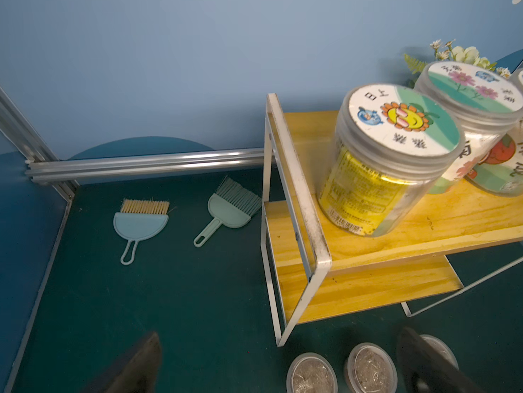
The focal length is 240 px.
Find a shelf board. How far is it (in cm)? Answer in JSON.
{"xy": [466, 219], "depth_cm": 23.0}
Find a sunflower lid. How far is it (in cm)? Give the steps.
Pixel: (393, 114)
Edge pixels: (349, 95), (457, 146)
Size in the image = √((457 − 349)² + (146 − 95)²) = 119 px
Actual size ≈ 7.5 cm
Distance from the camera = focal length × actual size / size in the image = 240 × 7.5 / 119 = 15.1 cm
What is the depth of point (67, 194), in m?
0.566
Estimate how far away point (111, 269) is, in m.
0.489
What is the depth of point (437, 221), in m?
0.223
